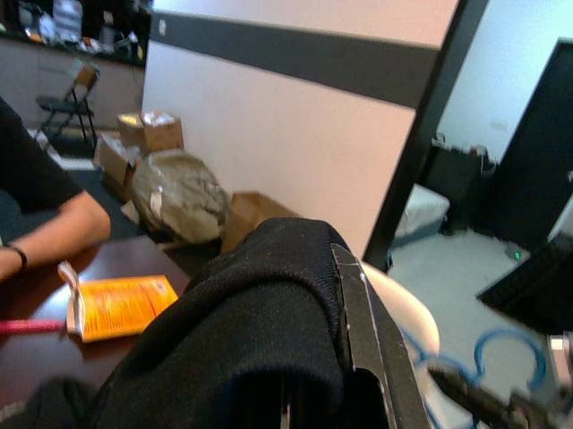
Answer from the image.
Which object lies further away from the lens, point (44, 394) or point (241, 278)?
Point (44, 394)
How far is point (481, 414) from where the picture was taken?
About 0.338 m
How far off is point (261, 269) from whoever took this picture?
About 0.071 m
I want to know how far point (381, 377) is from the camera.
About 0.061 m
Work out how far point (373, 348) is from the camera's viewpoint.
About 0.065 m
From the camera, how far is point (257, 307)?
About 0.064 m
